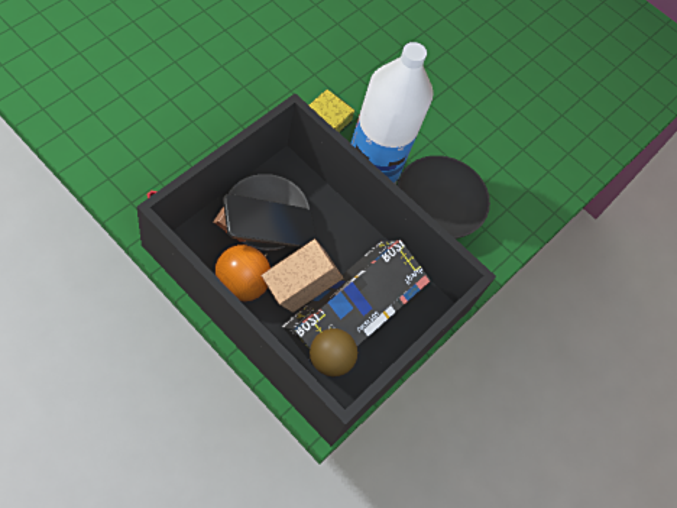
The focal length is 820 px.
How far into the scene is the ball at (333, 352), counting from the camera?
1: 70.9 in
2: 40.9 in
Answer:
2
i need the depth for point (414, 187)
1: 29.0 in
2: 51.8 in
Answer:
2
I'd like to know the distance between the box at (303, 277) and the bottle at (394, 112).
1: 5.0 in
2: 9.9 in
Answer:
2
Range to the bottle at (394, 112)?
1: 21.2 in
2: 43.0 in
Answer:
2
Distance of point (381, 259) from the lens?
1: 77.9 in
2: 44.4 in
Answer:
2
